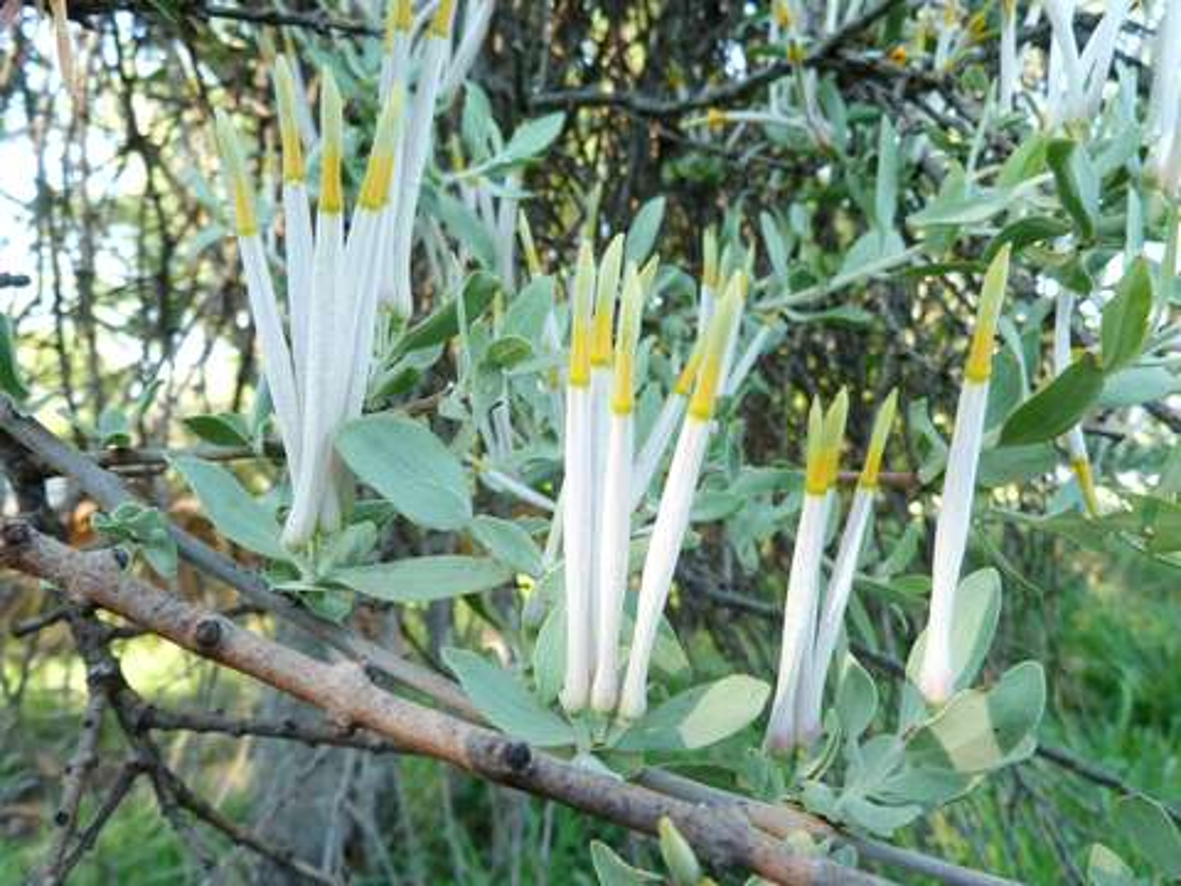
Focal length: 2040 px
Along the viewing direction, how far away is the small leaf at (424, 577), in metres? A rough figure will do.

0.22 m.

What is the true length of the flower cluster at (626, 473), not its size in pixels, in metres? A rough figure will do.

0.04 m.

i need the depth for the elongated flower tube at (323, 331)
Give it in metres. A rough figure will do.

0.21 m.

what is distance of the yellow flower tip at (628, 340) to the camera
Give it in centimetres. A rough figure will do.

19 cm.

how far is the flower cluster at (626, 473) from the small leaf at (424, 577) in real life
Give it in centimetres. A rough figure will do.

4 cm.

